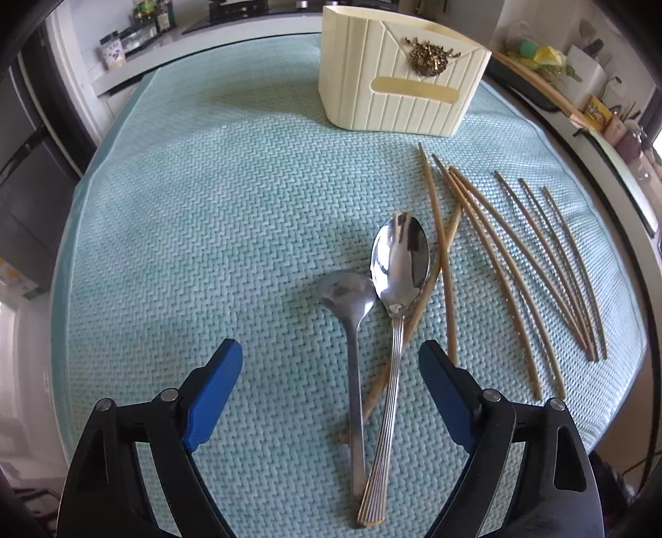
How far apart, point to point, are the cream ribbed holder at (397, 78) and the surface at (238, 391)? ~11.0 in
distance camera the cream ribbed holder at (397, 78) ~7.0 in
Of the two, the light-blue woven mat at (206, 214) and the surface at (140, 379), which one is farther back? The light-blue woven mat at (206, 214)
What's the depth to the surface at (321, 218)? ~7.4 in
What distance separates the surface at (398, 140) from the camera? ~9.2 in
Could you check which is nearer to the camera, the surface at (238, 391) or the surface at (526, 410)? The surface at (526, 410)
